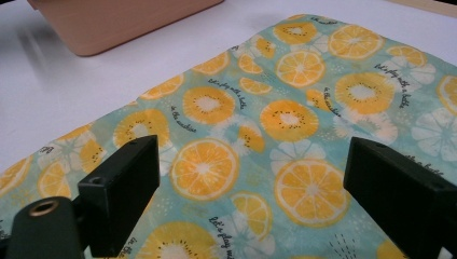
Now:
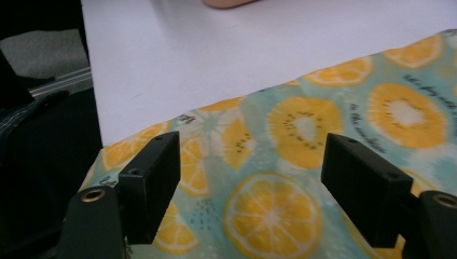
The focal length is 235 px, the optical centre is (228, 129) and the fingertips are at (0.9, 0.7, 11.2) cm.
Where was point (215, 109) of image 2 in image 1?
[70, 137]
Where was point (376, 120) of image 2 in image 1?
[189, 112]
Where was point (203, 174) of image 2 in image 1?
[67, 186]
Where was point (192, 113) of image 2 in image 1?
[51, 143]
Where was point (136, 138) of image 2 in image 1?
[2, 175]
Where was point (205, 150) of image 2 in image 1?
[66, 168]
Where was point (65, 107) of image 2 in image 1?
out of view
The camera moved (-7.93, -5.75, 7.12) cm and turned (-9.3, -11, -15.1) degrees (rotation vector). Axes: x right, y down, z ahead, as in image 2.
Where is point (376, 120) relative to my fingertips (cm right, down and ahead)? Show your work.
Same point in image 1: (189, 112)
Lens distortion: small
With the camera's turn undone = (189, 112) rotated by (9.3, 11, 15.1) degrees = (245, 70)
Shift in x = 245 − 376 = -131 px
Pixels from centre = 245 − 228 = 17 px
Depth = (focal length × move right − pixels from centre × move ahead) ÷ shift = (235 × (-7.93) − 17 × 7.12) ÷ (-131) = (-1863.55 − 121.04) ÷ (-131) = -1984.59 ÷ (-131) = 15.1 cm
Right of the camera = (x − centre x) × depth ÷ focal length = (376 − 228) × 15.1 ÷ 235 = 9.5 cm
Down from the camera = (y − centre y) × depth ÷ focal length = (120 − 129) × 15.1 ÷ 235 = -0.6 cm
Offset = (right, down, depth) − fingertips = (9.5, -0.6, 15.1) − (0.9, 0.7, 11.2) = (8.6, -1.3, 3.9) cm
Between the fingers? no
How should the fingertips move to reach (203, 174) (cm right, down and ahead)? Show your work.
Same point in image 1: (67, 186)
Lens distortion: small
With the camera's turn undone = (67, 186) rotated by (9.3, 11, 15.1) degrees = (124, 110)
Shift in x = 124 − 203 = -79 px
Pixels from centre = 124 − 228 = -104 px
Depth = (focal length × move right − pixels from centre × move ahead) ÷ shift = (235 × (-7.93) − (-104) × 7.12) ÷ (-79) = (-1863.55 − (-740.48)) ÷ (-79) = -1123.07 ÷ (-79) = 14.2 cm
Right of the camera = (x − centre x) × depth ÷ focal length = (203 − 228) × 14.2 ÷ 235 = -1.5 cm
Down from the camera = (y − centre y) × depth ÷ focal length = (174 − 129) × 14.2 ÷ 235 = 2.7 cm
Offset = (right, down, depth) − fingertips = (-1.5, 2.7, 14.2) − (0.9, 0.7, 11.2) = (-2.4, 2.0, 3.0) cm
Between the fingers? no
